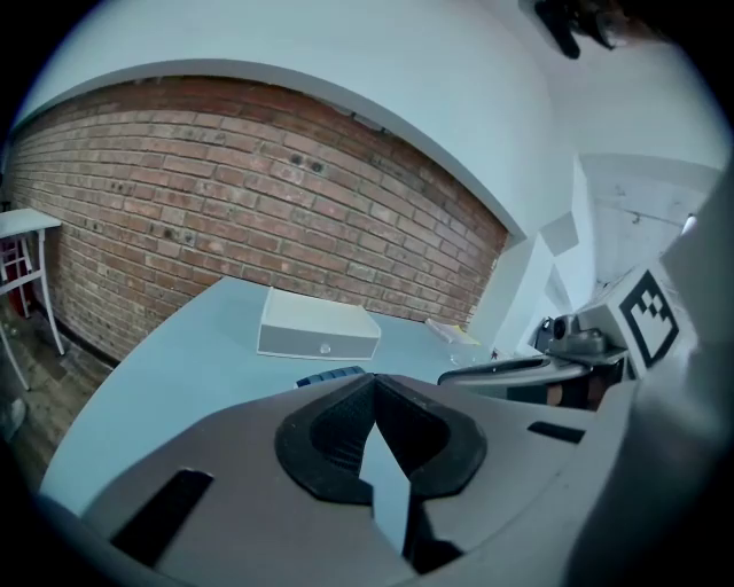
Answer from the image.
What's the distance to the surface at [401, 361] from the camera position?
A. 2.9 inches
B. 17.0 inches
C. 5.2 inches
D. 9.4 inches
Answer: B
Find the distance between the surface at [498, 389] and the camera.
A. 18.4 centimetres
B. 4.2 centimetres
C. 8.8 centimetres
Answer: C
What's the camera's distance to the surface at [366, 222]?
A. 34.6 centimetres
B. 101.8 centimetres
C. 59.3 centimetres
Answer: C
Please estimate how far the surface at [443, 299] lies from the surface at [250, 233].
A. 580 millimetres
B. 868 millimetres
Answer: B
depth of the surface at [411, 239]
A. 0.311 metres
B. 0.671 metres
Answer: B
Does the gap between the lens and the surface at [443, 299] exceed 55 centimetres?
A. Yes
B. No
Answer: A
